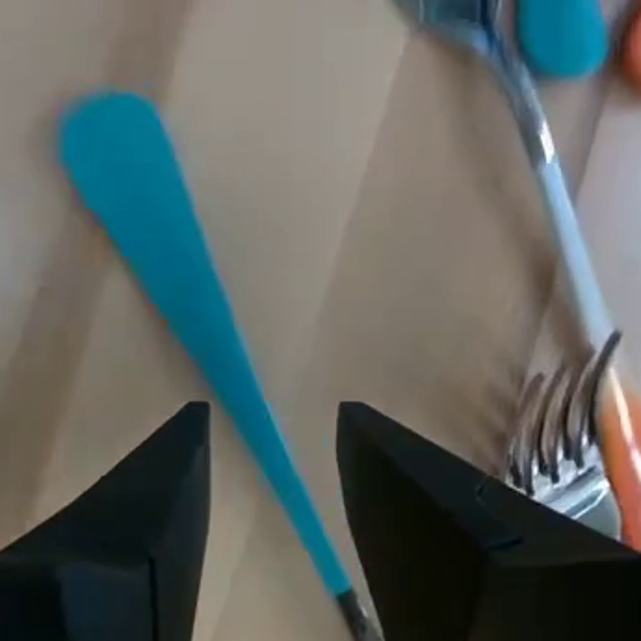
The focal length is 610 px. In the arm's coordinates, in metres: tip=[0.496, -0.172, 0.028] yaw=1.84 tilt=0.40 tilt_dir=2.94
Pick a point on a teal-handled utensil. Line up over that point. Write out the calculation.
Teal-handled utensil: at (199, 335)
Spot straight below the gripper: (264, 420)
Error right in the image: about -0.014 m
Error up in the image: about 0.018 m
Image right, in the arm's axes = (cos(yaw), sin(yaw)) = (cos(1.84), sin(1.84)) = (-0.266, 0.964)
Image up, in the arm's axes = (-sin(yaw), cos(yaw)) = (-0.964, -0.266)
Move = error right * image right + error up * image up = -0.014 * (-0.266, 0.964) + 0.018 * (-0.964, -0.266) = (-0.014, -0.018) m
New position = tip + move = (0.496, -0.172) + (-0.014, -0.018) = (0.482, -0.190) m
Distance to move = sqrt((-0.014)^2 + (-0.018)^2) = 0.023 m
Lined up before the move (within 0.02 m)? 0.023 >= 0.02, so no
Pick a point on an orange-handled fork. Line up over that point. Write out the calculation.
Orange-handled fork: at (606, 456)
Spot straight below the gripper: (264, 420)
Error right in the image: about 0.084 m
Error up in the image: about -0.011 m
Image right, in the arm's axes = (cos(yaw), sin(yaw)) = (cos(1.84), sin(1.84)) = (-0.266, 0.964)
Image up, in the arm's axes = (-sin(yaw), cos(yaw)) = (-0.964, -0.266)
Move = error right * image right + error up * image up = 0.084 * (-0.266, 0.964) + (-0.011) * (-0.964, -0.266) = (-0.012, 0.084) m
New position = tip + move = (0.496, -0.172) + (-0.012, 0.084) = (0.484, -0.088) m
Distance to move = sqrt((-0.012)^2 + 0.084^2) = 0.085 m
Lined up before the move (within 0.02 m)? 0.085 >= 0.02, so no
